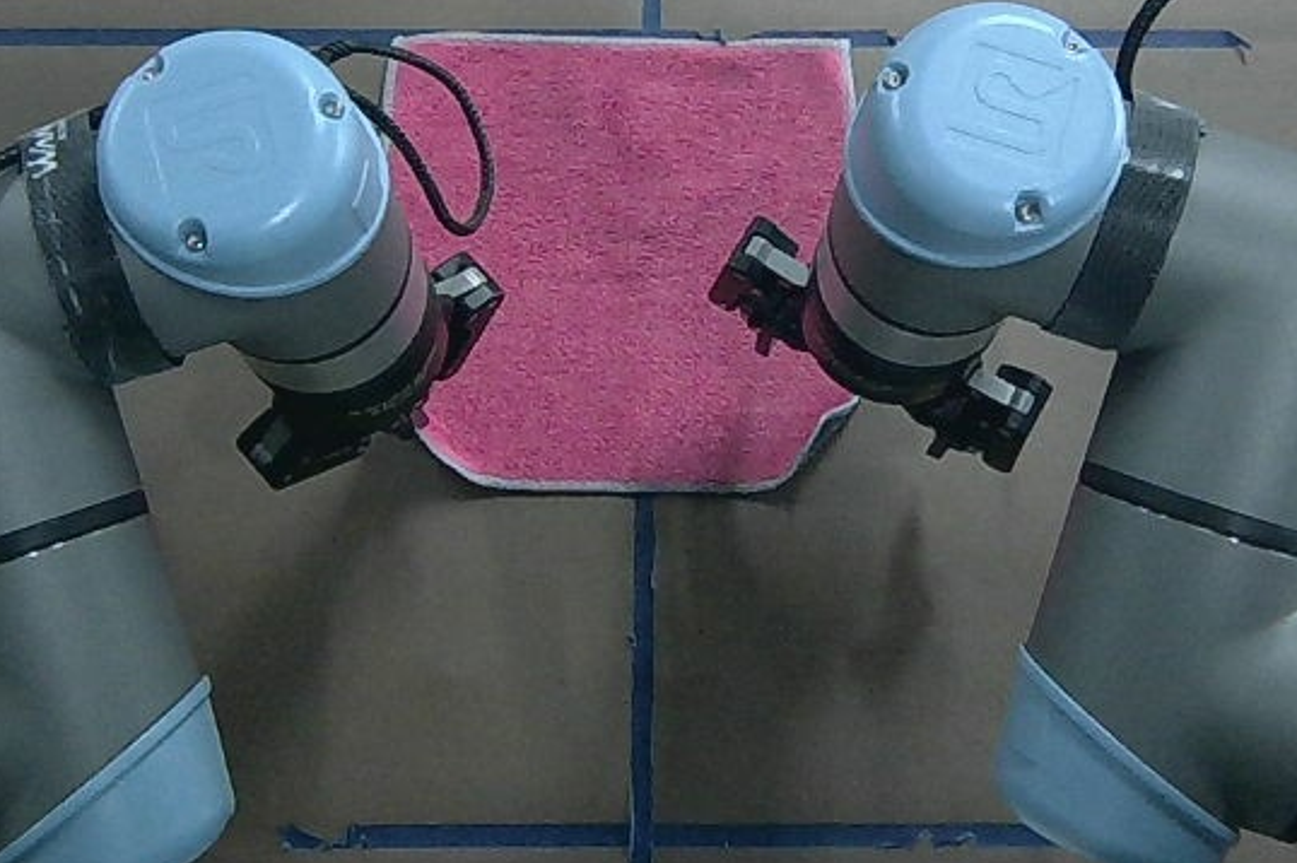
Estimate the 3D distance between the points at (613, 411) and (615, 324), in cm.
4.4
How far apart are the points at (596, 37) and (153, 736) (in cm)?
48.6
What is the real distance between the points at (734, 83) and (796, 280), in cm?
21.4
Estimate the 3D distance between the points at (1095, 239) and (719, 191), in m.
0.381
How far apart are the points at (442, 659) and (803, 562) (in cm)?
17.5
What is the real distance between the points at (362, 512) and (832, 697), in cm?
23.8
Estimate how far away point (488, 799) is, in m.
0.761
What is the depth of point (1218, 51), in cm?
89.7
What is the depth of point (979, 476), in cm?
81.5
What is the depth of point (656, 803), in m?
0.761
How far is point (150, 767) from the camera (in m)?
0.490
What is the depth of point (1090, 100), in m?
0.482
